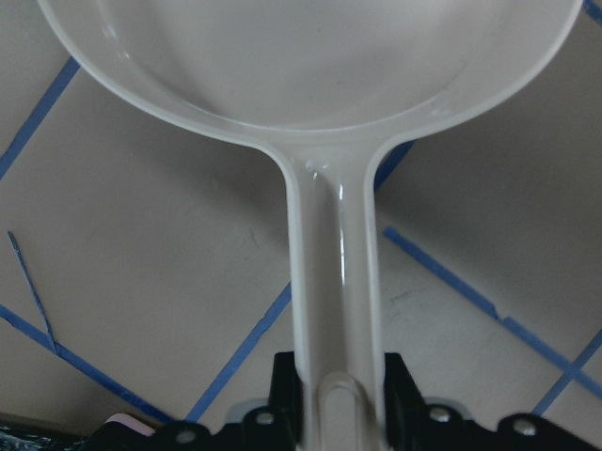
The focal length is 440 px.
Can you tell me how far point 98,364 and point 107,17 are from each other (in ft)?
0.892

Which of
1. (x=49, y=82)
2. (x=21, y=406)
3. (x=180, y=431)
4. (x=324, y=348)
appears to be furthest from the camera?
(x=21, y=406)

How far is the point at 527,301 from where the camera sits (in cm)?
36.7

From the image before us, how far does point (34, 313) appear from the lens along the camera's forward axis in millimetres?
350

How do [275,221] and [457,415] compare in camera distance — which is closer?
[457,415]

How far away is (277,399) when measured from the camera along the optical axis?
0.410 ft

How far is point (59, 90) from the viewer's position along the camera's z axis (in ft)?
1.084

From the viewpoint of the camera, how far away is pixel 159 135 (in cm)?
33.9

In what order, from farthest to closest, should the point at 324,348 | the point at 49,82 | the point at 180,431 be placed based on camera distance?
1. the point at 49,82
2. the point at 324,348
3. the point at 180,431

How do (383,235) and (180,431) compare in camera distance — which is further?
(383,235)

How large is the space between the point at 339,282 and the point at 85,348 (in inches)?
11.34

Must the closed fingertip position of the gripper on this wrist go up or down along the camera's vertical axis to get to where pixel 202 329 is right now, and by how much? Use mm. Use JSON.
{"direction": "down", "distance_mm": 26}

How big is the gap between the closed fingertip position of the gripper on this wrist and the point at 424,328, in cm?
22.6

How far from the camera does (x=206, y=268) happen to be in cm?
35.2

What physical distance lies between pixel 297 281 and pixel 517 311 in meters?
0.287

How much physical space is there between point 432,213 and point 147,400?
0.281 meters

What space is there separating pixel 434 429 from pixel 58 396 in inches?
13.92

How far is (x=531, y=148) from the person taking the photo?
0.354 metres

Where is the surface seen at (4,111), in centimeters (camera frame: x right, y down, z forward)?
(-22.8, -8.8, 33.0)

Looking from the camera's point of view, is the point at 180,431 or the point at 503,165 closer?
the point at 180,431

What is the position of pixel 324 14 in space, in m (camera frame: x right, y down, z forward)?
(0.011, -0.104, 0.214)

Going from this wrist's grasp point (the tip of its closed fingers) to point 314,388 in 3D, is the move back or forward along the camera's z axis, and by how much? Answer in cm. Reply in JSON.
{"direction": "back", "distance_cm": 1.9}

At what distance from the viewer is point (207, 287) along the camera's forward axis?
0.354 metres

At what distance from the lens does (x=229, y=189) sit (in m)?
0.347

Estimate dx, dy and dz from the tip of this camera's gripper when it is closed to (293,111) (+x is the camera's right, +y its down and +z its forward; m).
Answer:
(-0.017, -0.114, 0.053)

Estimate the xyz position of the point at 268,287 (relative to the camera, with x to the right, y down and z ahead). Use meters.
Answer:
(-0.029, 0.050, 0.356)

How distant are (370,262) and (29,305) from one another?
318mm
